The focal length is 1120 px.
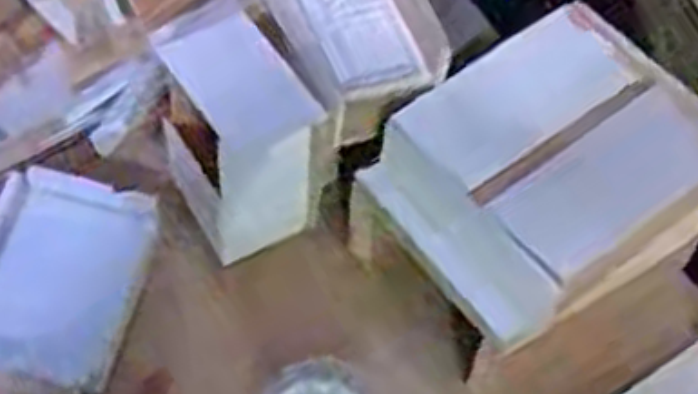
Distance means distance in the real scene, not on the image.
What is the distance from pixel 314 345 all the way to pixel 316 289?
4.2cm

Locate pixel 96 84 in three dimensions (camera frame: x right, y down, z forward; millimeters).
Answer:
(-187, -84, 819)

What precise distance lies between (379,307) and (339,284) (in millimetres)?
34

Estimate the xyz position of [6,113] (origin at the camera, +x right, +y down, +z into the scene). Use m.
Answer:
(-0.270, -0.067, 0.862)

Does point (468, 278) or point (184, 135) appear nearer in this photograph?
point (468, 278)

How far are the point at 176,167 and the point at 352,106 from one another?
6.82 inches

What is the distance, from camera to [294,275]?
2.662ft

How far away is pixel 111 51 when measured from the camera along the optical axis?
82.3 cm

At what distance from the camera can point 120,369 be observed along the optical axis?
771 mm

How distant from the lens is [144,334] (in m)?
0.786

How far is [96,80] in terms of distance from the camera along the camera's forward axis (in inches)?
32.24

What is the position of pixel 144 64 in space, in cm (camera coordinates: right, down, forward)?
(-15.1, -9.8, 81.7)

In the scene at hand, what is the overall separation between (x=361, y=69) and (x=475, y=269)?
0.151 metres

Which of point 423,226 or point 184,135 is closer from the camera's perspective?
point 423,226

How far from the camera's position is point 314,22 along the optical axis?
2.549ft

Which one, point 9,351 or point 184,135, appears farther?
point 184,135

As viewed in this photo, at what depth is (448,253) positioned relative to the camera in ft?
2.472

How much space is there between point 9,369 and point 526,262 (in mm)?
356

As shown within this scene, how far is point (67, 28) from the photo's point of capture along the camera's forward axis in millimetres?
866

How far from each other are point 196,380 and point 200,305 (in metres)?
0.056

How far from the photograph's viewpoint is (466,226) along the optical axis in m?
0.749
